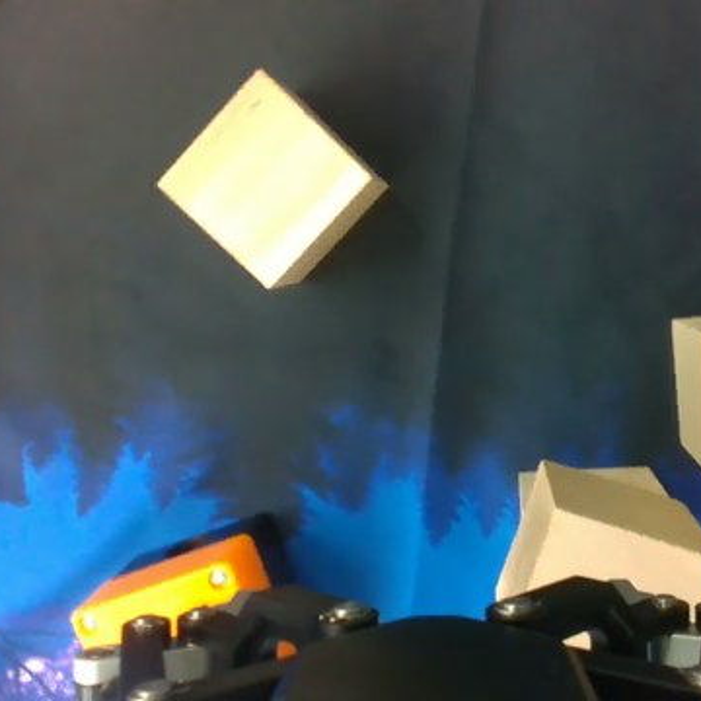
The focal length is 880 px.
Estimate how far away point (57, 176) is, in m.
0.403
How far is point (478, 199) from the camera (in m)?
0.396
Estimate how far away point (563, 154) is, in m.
0.391
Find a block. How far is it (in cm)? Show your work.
Position in the image: (267, 182)
Edge pixels: (218, 242), (324, 127)
Apparent size = √((324 − 218)² + (242 − 127)²) = 156 px
Actual size ≈ 6.1 cm
Distance = focal length × actual size / apparent size = 880 × 6.1 / 156 = 34.4 cm
